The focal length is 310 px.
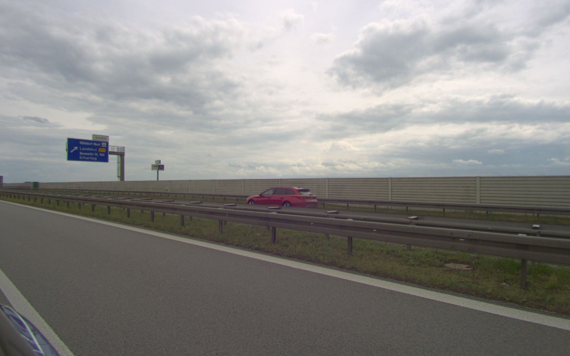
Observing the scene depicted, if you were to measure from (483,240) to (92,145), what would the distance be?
5837cm

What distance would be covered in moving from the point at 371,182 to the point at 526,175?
8.34 m

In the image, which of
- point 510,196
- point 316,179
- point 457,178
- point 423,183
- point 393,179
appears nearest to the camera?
point 510,196

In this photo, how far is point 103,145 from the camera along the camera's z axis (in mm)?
52257

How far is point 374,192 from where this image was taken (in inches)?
849

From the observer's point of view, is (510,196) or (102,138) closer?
(510,196)

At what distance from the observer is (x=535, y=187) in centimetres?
1585

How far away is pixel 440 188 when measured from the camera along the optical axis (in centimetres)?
1880

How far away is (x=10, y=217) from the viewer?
13396 millimetres

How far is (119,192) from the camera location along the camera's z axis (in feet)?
169

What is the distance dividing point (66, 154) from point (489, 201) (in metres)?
54.7

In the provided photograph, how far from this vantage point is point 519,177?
1633 centimetres

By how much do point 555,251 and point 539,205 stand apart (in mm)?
15064

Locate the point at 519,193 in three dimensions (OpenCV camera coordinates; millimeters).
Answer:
(11977, 756, 16292)

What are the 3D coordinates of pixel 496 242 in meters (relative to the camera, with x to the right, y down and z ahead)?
(2.86, 0.85, 4.32)

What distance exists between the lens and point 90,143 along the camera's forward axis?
167 ft

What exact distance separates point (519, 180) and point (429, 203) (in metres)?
4.40

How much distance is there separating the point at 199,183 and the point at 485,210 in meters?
28.4

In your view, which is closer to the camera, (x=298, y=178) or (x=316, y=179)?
(x=316, y=179)

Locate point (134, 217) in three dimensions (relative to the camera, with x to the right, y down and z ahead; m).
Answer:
(-6.24, 1.59, 12.89)

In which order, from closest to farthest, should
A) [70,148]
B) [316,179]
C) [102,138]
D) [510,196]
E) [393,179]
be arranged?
[510,196], [393,179], [316,179], [70,148], [102,138]

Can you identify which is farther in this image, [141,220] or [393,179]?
[393,179]

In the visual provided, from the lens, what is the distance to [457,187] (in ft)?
59.7
